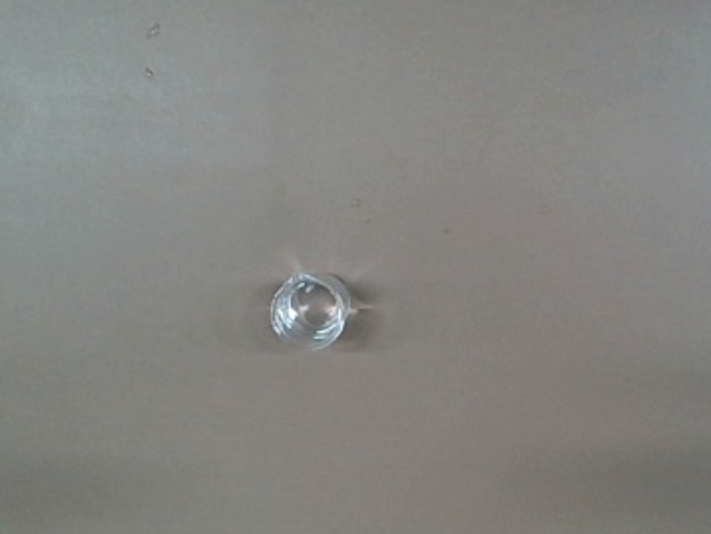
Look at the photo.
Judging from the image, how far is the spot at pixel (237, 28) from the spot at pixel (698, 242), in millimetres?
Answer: 353 mm
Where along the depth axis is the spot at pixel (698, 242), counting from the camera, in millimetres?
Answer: 529 mm
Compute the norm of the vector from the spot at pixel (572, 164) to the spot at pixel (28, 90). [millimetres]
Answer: 381 mm
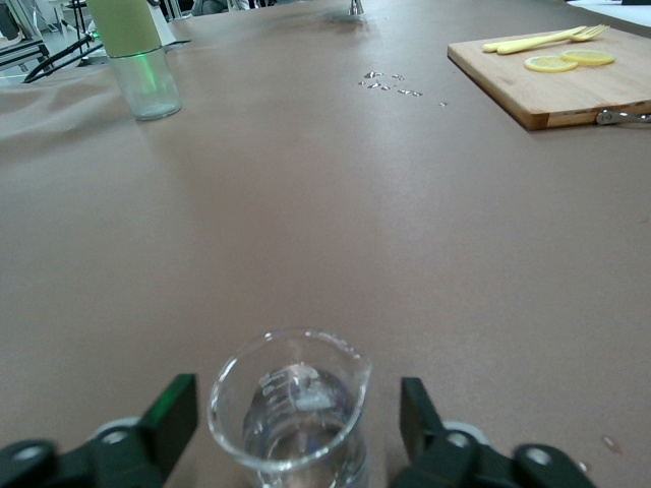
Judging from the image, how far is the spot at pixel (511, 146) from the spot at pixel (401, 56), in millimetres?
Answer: 386 mm
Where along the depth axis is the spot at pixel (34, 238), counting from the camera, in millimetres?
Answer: 324 mm
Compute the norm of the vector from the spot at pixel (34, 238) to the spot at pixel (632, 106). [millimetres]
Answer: 542 mm
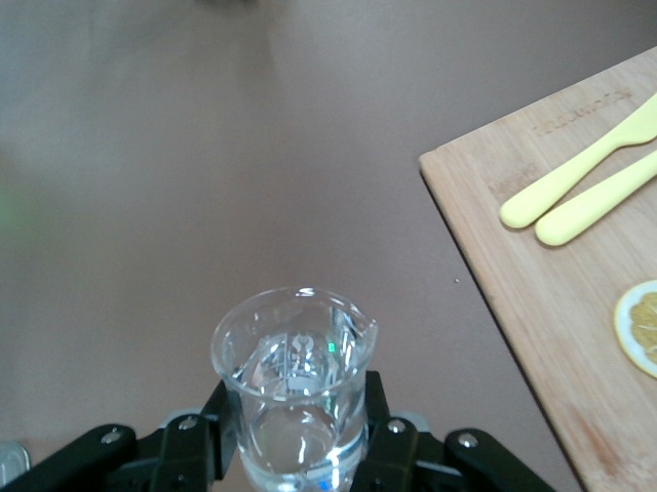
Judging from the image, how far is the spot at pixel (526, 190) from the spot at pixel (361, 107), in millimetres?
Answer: 174 mm
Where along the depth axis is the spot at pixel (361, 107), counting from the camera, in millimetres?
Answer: 374 mm
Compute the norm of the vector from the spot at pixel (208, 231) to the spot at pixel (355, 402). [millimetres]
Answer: 274 mm
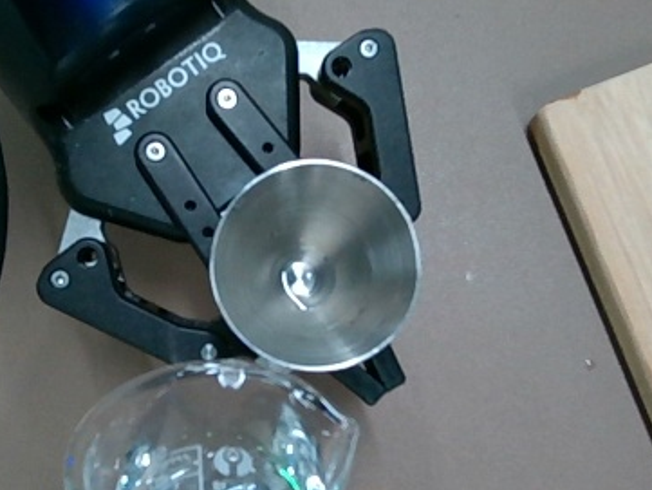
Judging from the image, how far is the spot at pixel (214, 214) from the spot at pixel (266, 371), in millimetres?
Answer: 56 mm
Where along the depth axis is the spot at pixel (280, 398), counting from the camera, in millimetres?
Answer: 143 mm
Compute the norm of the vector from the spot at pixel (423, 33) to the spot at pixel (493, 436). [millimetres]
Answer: 169 mm
